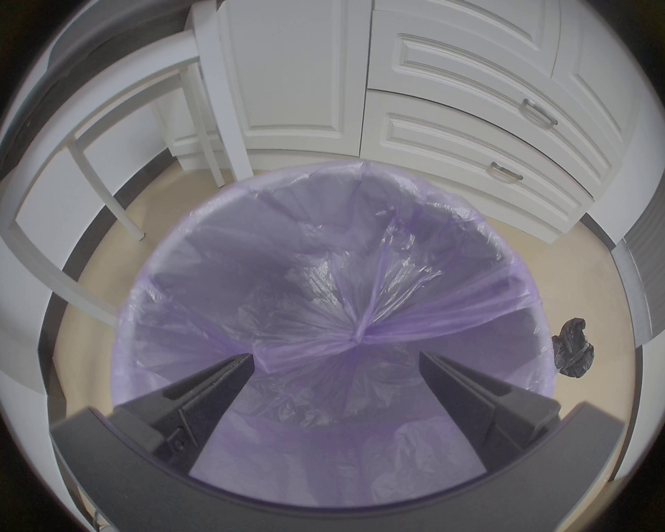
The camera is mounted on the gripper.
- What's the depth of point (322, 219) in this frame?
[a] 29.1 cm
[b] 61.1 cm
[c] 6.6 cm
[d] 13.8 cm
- d
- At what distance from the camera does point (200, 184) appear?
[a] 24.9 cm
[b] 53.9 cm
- b
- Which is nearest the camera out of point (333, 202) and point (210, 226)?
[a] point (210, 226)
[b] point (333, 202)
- a
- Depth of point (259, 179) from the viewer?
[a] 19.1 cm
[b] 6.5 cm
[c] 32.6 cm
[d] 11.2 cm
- d
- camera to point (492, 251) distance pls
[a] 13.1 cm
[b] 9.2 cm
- b
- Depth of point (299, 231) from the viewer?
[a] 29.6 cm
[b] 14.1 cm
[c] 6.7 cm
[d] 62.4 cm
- b
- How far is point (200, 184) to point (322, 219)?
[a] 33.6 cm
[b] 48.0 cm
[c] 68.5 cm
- c
